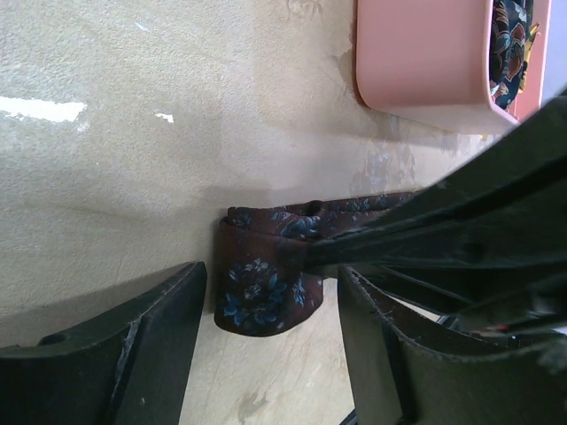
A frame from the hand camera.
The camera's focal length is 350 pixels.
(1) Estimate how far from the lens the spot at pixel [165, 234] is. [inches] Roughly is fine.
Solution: 5 in
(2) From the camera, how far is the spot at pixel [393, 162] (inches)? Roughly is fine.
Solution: 12 in
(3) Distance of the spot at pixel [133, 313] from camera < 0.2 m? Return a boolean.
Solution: True
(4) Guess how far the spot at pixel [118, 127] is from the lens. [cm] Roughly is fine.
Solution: 12 cm
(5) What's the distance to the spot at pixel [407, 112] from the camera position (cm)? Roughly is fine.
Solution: 26 cm
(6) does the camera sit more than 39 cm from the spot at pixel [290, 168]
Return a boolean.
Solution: False
